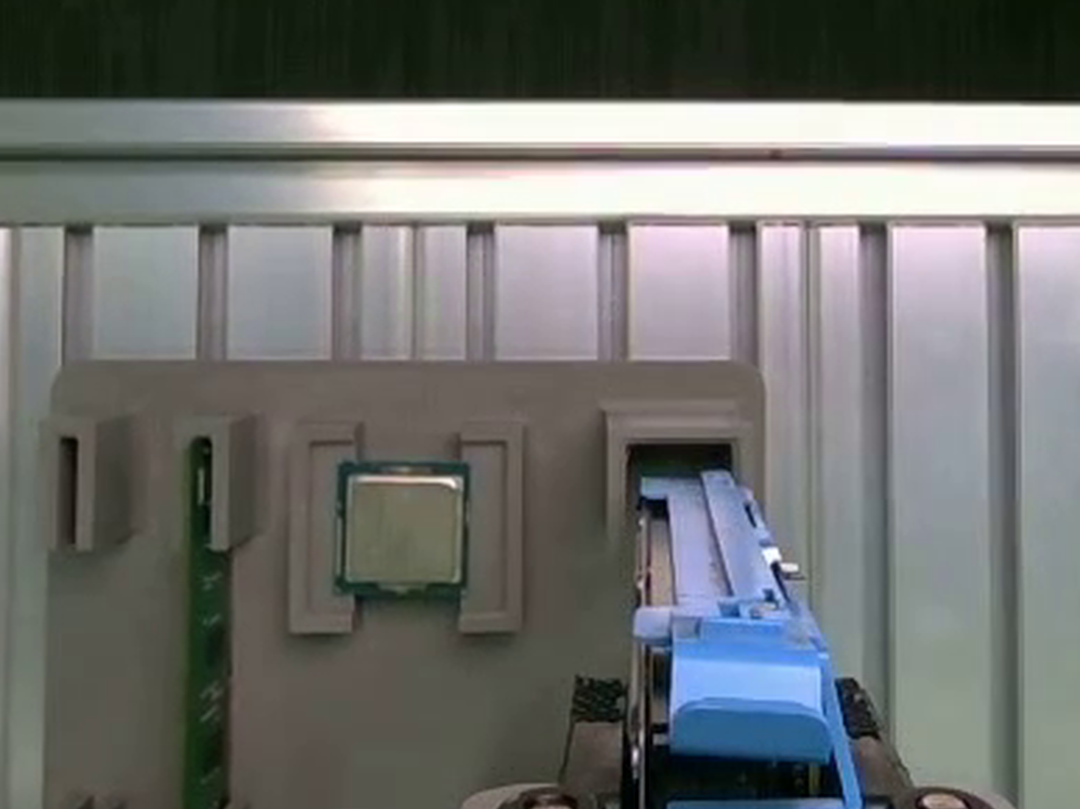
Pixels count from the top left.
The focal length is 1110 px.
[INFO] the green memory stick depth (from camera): 29.9 centimeters
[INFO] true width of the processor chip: 3.6 centimeters
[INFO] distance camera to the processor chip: 30.6 centimeters
